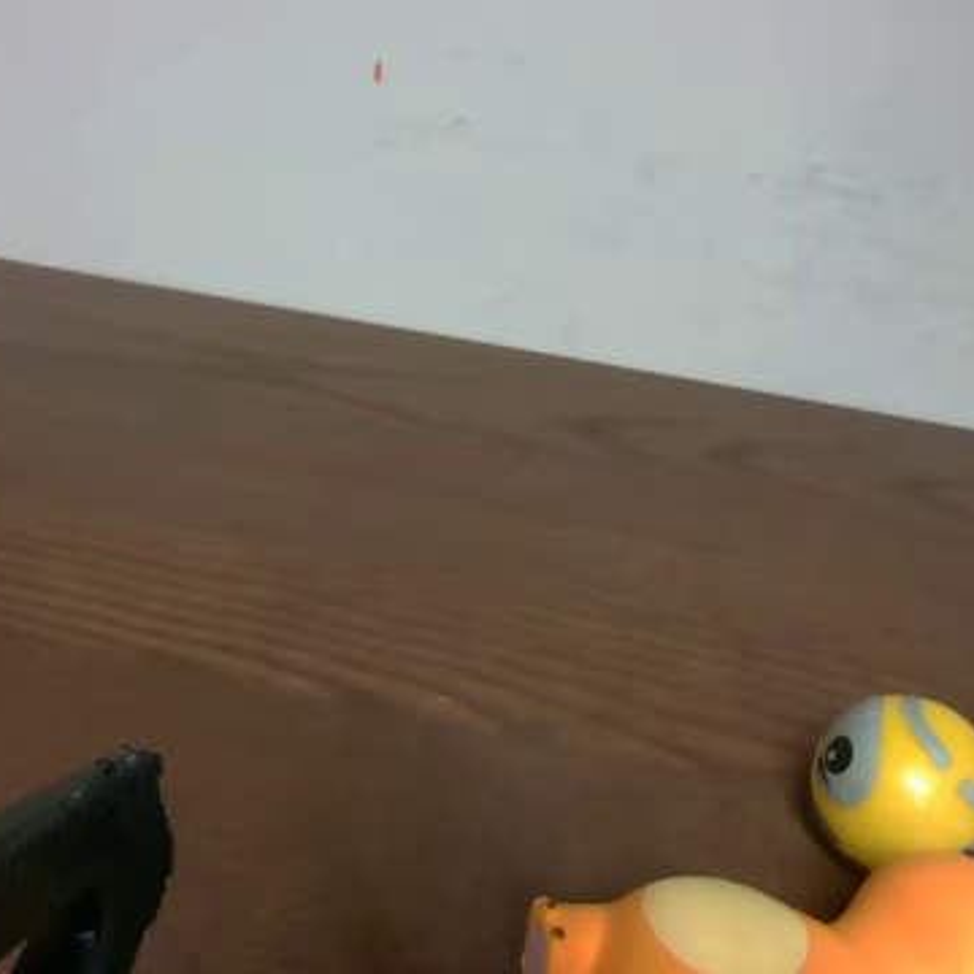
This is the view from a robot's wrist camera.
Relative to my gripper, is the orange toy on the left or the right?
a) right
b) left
a
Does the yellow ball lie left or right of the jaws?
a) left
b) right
b
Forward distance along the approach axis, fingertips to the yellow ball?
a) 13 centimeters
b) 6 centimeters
a
